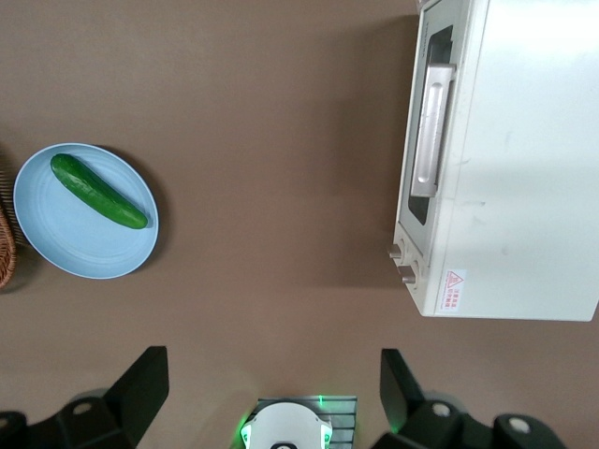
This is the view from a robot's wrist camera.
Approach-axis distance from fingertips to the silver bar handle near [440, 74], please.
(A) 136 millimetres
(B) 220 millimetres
B

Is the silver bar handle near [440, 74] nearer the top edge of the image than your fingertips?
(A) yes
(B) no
A

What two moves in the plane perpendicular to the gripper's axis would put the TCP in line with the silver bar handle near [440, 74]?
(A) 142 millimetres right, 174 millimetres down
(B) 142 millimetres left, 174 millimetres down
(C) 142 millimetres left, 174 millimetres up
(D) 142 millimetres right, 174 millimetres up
D

